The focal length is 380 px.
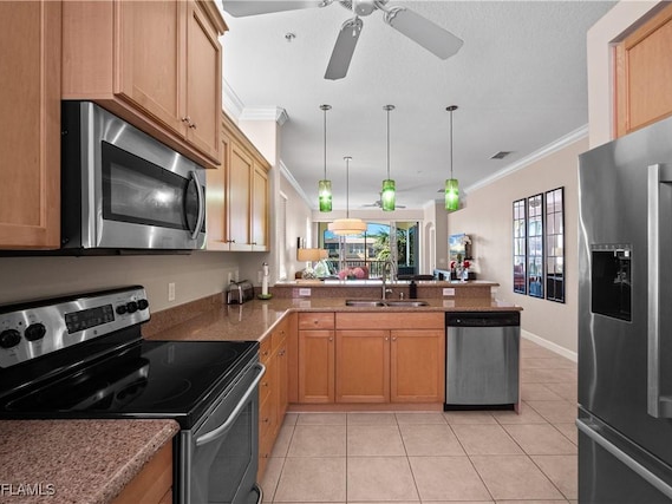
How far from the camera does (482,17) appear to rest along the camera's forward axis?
221 centimetres

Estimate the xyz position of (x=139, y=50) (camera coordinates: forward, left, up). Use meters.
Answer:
(1.13, 0.58, 0.60)

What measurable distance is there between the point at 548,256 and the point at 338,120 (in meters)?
3.22

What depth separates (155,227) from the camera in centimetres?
132

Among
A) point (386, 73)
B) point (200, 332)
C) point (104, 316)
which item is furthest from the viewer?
point (386, 73)

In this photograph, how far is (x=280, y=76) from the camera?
9.84 feet

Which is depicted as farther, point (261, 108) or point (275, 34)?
point (261, 108)

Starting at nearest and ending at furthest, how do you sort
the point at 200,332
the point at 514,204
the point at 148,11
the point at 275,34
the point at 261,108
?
the point at 148,11 → the point at 200,332 → the point at 275,34 → the point at 261,108 → the point at 514,204

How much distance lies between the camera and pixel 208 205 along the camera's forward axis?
2109 millimetres

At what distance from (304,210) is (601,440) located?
8338 millimetres

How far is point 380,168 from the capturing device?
6.23m

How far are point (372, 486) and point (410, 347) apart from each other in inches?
44.5

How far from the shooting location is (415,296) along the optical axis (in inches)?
138

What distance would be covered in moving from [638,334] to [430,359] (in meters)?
1.88

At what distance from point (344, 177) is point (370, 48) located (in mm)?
4463

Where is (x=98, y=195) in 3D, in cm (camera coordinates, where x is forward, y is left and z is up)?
(104, 63, 15)

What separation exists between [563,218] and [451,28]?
3.12 meters

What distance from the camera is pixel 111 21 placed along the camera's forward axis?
1.03 m

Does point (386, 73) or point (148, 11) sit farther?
point (386, 73)

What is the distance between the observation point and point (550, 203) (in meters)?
4.75

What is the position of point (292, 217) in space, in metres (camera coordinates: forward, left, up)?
(7.47, 0.85, 0.68)

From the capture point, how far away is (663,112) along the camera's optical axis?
1.45 meters

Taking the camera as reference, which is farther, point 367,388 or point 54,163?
point 367,388
